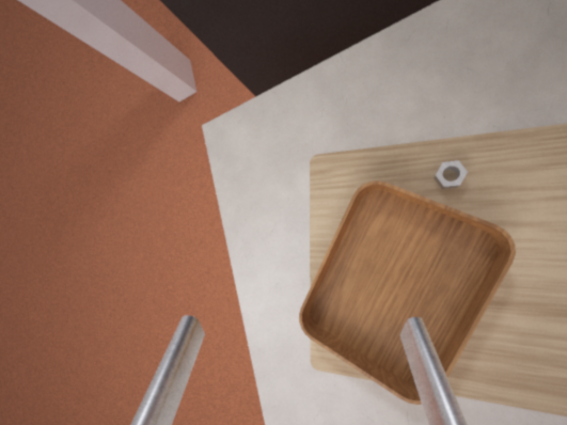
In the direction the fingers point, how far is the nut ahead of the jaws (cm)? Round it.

17

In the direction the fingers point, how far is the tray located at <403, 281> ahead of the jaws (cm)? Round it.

11

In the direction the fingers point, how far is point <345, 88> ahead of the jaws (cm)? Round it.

28

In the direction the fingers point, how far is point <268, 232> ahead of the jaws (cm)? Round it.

20

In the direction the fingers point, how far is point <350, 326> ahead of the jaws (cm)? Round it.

9

